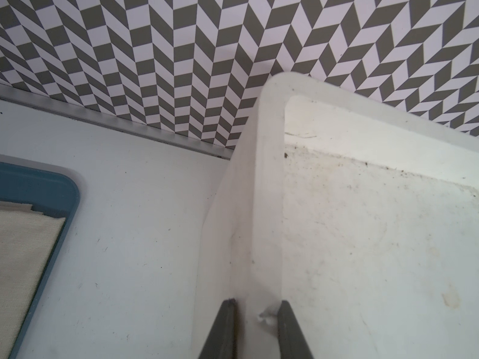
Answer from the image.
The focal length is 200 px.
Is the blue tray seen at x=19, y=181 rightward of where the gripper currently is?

no

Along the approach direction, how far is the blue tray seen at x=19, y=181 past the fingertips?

about 0.190 metres

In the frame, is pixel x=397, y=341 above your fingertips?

no

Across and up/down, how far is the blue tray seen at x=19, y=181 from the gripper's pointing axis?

left: 0.311 metres / down: 0.030 metres

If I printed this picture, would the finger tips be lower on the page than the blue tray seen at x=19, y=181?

yes

